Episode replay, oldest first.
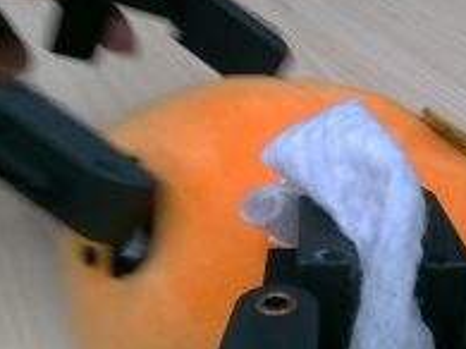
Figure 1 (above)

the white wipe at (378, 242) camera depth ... 0.08 meters
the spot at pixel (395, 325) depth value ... 0.07 meters
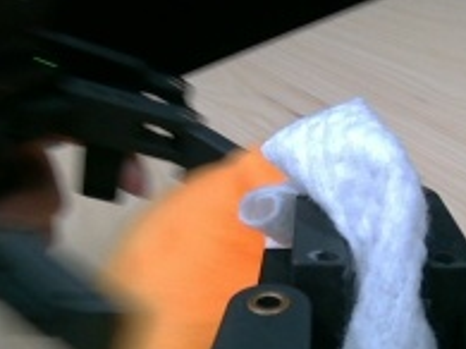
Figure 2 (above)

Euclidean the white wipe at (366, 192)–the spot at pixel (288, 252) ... 0.02 meters
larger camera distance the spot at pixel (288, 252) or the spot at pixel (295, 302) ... the spot at pixel (288, 252)
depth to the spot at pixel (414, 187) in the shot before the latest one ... 0.08 meters
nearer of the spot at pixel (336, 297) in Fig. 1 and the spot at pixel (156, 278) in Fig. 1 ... the spot at pixel (336, 297) in Fig. 1
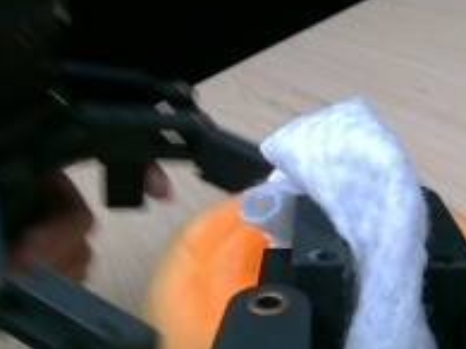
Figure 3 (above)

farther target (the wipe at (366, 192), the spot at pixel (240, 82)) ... the spot at pixel (240, 82)
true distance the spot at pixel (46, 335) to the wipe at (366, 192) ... 0.10 meters
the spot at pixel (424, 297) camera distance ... 0.07 meters
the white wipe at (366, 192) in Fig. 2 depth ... 0.08 meters
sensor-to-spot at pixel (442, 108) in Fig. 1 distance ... 0.28 meters
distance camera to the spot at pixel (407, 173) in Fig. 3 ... 0.08 meters
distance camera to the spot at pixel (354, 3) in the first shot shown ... 0.39 meters
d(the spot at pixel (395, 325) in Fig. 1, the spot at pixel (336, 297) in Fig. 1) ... 0.01 meters
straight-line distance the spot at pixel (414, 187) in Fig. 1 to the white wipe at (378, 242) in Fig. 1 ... 0.01 meters
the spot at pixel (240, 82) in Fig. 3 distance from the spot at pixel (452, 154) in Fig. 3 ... 0.26 meters
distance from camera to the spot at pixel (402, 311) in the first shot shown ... 0.07 meters
